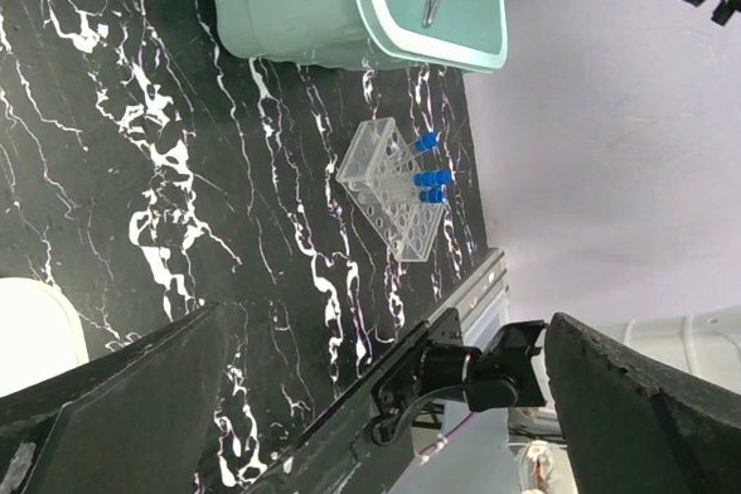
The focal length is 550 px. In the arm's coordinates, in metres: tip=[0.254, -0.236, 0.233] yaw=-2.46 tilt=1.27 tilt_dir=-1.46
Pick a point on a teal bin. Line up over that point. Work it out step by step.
Teal bin: at (319, 0)
Where the gripper would land: (1, 298)
Error right in the image ≈ 0.110 m
Error up in the image ≈ 0.167 m
Image right, in the arm's axes = (cos(yaw), sin(yaw)) = (cos(-2.46), sin(-2.46)) = (-0.777, -0.630)
Image up, in the arm's axes = (-sin(yaw), cos(yaw)) = (0.630, -0.777)
Move = error right × image right + error up × image up = 0.110 × (-0.777, -0.630) + 0.167 × (0.630, -0.777) = (0.020, -0.199) m
New position = tip + move = (0.254, -0.236) + (0.020, -0.199) = (0.274, -0.435) m
Distance to move = √(0.020² + (-0.199)²) = 0.200 m
Already lined up (within 0.02 m)? 0.200 ≥ 0.02, so no
